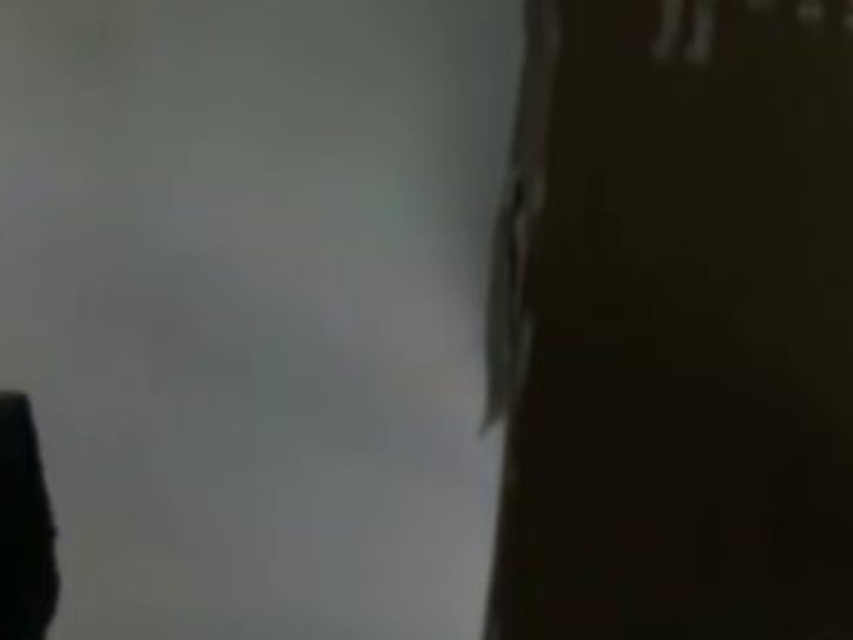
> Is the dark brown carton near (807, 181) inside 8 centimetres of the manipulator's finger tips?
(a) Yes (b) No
a
